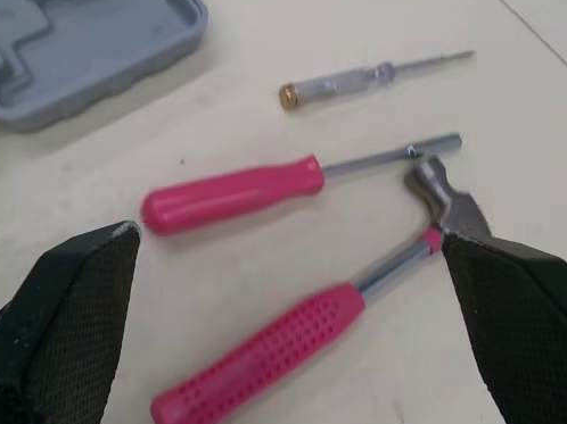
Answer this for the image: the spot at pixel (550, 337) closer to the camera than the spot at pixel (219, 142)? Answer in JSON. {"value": true}
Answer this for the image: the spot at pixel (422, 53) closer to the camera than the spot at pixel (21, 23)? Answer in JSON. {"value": false}
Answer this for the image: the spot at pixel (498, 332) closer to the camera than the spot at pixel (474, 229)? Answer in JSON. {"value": true}
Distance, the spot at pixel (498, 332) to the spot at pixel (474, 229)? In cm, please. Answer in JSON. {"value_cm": 15.8}
